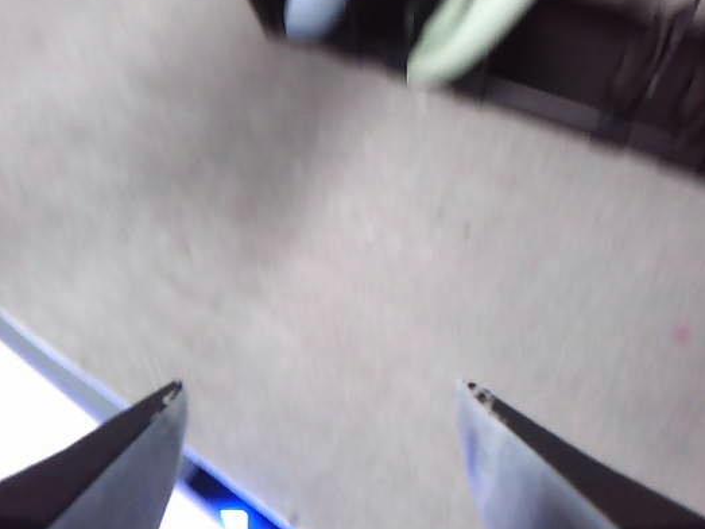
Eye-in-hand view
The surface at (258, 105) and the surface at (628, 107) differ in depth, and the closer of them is the surface at (628, 107).
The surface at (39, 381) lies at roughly 503 mm from the camera.
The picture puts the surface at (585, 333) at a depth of 424 mm.
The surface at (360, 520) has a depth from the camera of 416 mm.
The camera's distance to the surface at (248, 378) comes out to 466 mm.
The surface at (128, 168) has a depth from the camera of 552 mm.
